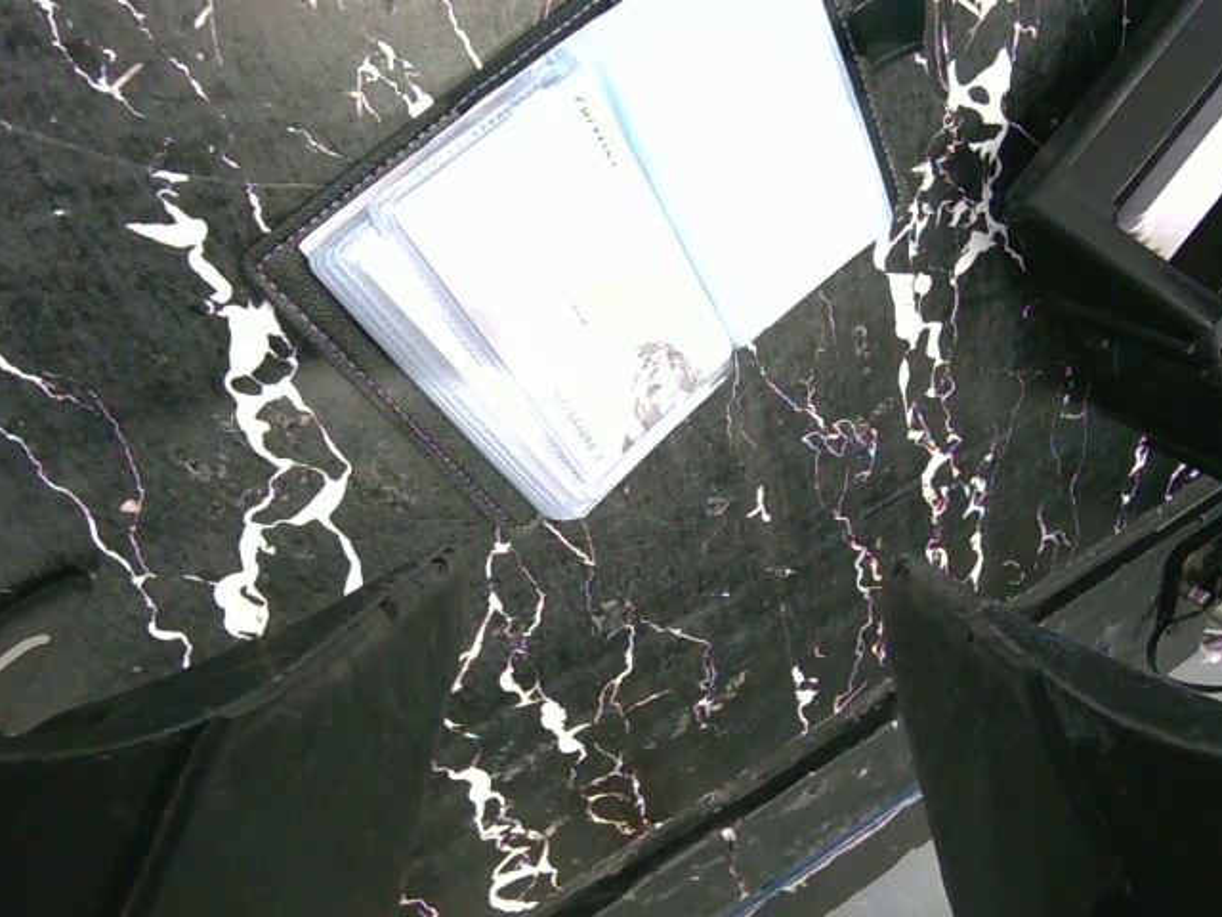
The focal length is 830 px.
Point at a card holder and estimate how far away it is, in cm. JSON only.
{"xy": [409, 272], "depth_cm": 17.5}
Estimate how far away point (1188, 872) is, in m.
0.061
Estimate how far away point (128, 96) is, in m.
0.155
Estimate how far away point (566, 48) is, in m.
0.181
